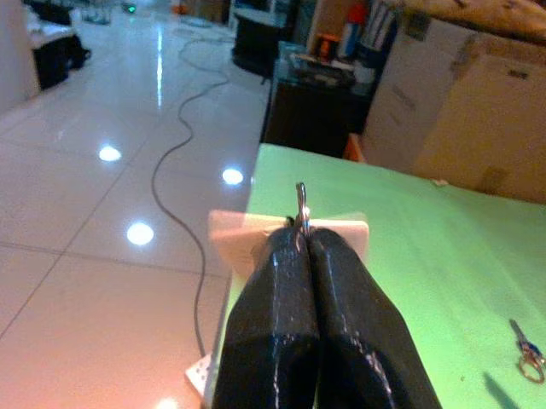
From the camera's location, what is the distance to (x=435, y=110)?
0.60 metres

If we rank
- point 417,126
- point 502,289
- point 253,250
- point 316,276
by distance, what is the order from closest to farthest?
point 316,276 → point 253,250 → point 502,289 → point 417,126

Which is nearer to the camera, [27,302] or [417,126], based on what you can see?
[417,126]

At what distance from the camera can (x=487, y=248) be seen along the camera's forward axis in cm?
49.4

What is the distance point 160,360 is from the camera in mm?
813

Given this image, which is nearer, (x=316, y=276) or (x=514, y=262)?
(x=316, y=276)

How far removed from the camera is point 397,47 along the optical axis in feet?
2.63

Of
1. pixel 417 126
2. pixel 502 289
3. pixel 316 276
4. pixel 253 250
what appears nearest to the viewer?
pixel 316 276

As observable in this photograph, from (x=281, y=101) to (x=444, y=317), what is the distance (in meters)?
0.72

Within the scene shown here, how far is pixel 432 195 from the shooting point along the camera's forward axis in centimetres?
59.3

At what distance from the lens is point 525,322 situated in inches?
14.89

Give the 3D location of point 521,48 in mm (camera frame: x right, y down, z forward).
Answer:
(373, -238, 524)

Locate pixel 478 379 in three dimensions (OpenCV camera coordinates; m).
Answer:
(0.177, 0.153, 0.303)

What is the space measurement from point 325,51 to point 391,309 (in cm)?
122.9

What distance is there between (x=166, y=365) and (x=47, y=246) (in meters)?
0.51

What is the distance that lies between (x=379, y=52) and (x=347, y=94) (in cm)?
19.0

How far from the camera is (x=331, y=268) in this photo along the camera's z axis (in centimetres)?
7.2

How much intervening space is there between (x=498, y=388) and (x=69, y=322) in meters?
0.89

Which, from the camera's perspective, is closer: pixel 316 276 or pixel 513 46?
pixel 316 276

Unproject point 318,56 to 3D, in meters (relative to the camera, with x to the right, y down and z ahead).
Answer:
(0.144, -0.501, 1.164)

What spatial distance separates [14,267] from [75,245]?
150 mm

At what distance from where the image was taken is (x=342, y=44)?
1.17 meters

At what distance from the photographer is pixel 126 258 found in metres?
1.02
